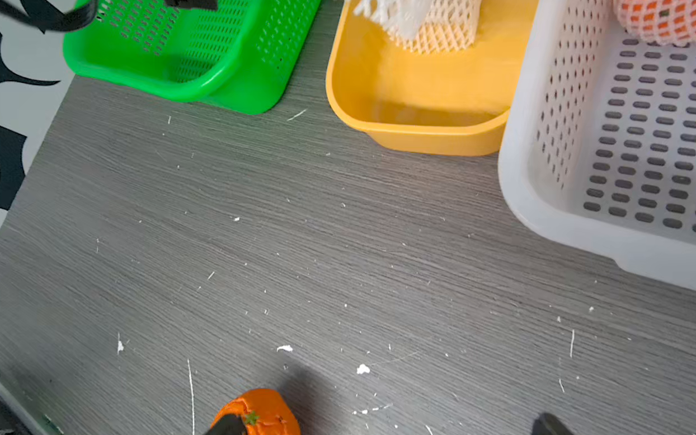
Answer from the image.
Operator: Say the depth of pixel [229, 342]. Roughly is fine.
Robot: That's 14 inches.
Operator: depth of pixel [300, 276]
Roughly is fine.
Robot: About 14 inches.
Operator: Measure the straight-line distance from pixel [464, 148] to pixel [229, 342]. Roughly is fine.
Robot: About 11 inches, straight-line.
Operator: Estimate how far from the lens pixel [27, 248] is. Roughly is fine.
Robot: Maybe 22 inches.
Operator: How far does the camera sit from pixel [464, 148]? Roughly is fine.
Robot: Around 11 inches.
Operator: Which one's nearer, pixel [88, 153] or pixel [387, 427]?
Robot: Pixel [387, 427].
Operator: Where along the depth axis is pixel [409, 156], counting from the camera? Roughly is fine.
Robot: It's about 13 inches away.
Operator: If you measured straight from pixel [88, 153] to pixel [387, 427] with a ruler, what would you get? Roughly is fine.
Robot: roughly 20 inches
